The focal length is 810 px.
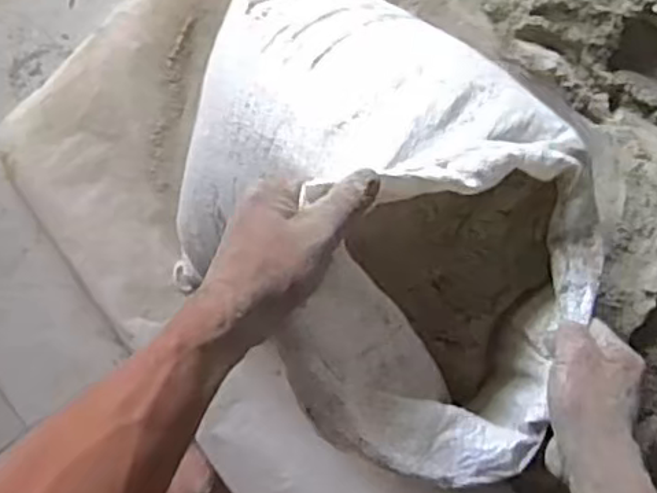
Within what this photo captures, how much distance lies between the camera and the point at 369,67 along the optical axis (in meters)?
0.70

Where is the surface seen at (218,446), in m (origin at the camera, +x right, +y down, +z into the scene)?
(-0.108, 0.198, 0.804)

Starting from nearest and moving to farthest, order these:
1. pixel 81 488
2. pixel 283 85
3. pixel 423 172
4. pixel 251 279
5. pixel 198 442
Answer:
pixel 81 488 < pixel 251 279 < pixel 423 172 < pixel 283 85 < pixel 198 442

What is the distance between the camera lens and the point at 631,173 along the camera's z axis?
772mm

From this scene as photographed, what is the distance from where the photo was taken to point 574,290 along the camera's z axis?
0.60m

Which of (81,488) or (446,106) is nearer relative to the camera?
(81,488)

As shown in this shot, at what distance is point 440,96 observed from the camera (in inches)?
25.81

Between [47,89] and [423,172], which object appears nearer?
[423,172]

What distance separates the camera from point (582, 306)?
59.1 cm

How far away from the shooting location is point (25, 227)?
86.3 cm

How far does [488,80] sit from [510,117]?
0.218ft

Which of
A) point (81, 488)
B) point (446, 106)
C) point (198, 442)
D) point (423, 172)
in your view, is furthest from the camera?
point (198, 442)

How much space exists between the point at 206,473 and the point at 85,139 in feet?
1.19

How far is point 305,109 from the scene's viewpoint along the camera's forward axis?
702mm

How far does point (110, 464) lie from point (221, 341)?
3.78 inches

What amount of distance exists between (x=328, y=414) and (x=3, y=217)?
510 millimetres

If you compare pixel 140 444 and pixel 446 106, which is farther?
pixel 446 106

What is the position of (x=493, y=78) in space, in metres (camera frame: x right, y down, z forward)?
(0.143, -0.146, 0.698)

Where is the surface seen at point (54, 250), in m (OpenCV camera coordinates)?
(-0.289, 0.004, 0.854)

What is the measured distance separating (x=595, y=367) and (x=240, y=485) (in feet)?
1.32

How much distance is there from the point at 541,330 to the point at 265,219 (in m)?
0.24

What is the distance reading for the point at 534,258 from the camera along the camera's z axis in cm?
63.9

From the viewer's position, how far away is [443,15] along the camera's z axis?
0.81 metres
